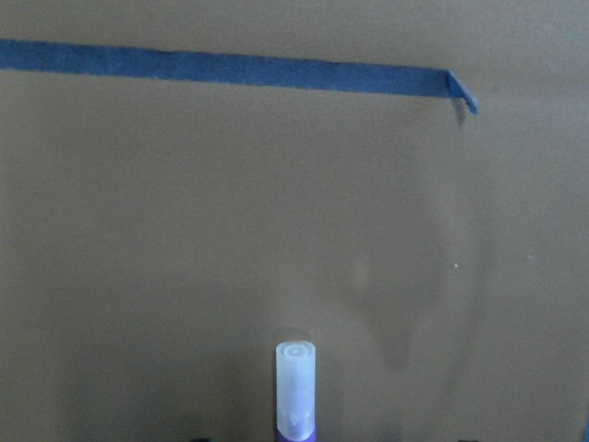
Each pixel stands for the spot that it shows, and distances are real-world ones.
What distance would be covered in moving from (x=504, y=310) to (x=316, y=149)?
10.2cm

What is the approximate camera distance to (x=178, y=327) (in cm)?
17.0

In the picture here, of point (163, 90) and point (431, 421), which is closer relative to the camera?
point (163, 90)

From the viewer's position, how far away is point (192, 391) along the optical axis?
0.176m

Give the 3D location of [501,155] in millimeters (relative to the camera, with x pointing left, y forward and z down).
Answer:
(-77, 160, -24)

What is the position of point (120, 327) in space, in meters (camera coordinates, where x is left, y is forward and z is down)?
(0.069, 0.168, 0.043)

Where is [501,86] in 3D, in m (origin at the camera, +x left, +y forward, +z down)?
(-0.075, 0.155, -0.049)

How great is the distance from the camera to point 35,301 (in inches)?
6.48

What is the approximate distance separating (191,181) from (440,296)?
108mm

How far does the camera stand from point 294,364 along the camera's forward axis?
0.546 ft

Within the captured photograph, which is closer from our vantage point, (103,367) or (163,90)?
(163,90)

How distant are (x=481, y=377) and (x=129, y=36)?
19.1cm

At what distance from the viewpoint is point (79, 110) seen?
0.150 meters

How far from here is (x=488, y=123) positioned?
0.158m

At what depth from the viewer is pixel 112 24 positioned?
144mm

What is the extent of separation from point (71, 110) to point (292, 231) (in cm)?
9.0

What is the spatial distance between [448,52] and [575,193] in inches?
2.95

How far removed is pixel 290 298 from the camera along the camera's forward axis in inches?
6.66

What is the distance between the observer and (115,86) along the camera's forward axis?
0.487 ft

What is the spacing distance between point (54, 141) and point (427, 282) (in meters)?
0.150

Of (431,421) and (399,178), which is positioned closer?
(399,178)
